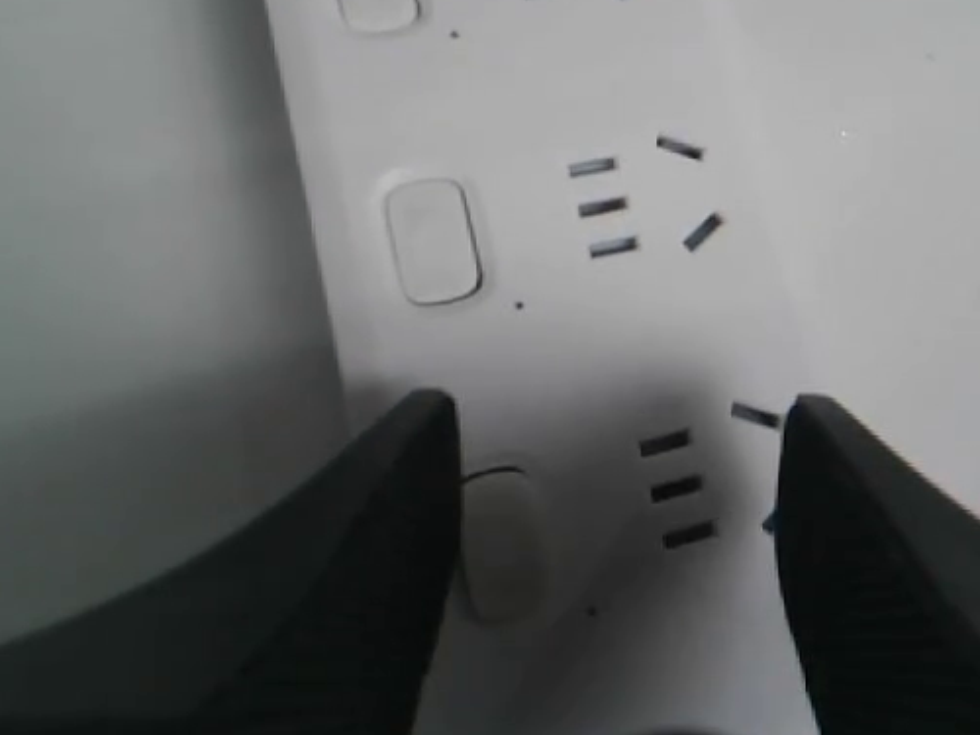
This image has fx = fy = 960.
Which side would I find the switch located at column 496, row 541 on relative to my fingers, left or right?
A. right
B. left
B
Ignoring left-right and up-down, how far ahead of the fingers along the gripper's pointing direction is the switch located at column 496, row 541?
0.6 cm
